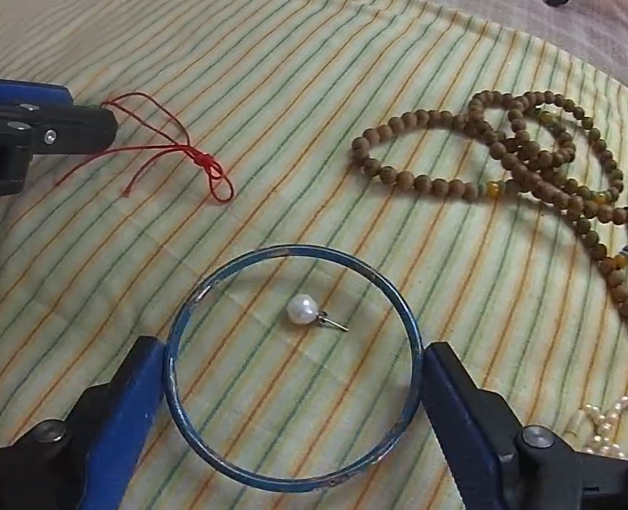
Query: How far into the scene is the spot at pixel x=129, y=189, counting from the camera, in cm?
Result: 15.3 cm
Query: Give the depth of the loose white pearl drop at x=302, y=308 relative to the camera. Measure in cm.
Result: 13.0 cm
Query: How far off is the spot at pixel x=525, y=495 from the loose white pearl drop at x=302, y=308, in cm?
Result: 8.2 cm
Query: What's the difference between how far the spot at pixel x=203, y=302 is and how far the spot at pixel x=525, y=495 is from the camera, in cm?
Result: 6.9 cm
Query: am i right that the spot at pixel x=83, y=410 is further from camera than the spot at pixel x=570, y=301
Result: No
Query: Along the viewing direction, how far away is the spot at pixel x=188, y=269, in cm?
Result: 13.9 cm
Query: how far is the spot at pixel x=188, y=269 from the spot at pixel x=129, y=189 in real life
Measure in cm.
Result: 4.2 cm
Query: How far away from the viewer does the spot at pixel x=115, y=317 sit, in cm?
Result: 12.9 cm
